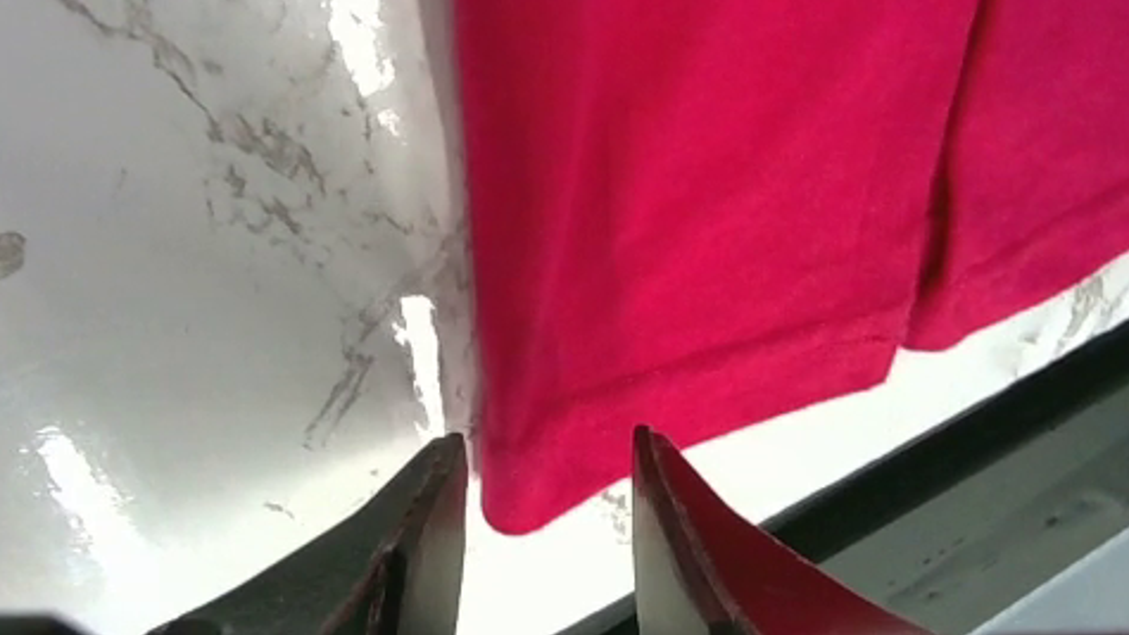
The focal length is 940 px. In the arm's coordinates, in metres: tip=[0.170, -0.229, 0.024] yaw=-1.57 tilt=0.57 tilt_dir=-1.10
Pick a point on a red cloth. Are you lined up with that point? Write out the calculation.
Red cloth: pixel (795, 72)
Spot straight below the gripper: (501, 404)
Offset right in the image ≈ 0.056 m
Offset up in the image ≈ 0.048 m
Image right, in the arm's axes = (cos(yaw), sin(yaw)) = (cos(-1.57), sin(-1.57)) = (0.001, -1.000)
Image up, in the arm's axes = (-sin(yaw), cos(yaw)) = (1.000, 0.001)
Move = offset right × image right + offset up × image up = 0.056 × (0.001, -1.000) + 0.048 × (1.000, 0.001) = (0.048, -0.056) m
Goal = tip + move = (0.170, -0.229) + (0.048, -0.056) = (0.218, -0.285) m
Length of the move = √(0.048² + (-0.056)²) = 0.074 m
Lined up (within 0.02 m)? 0.074 ≥ 0.02, so no
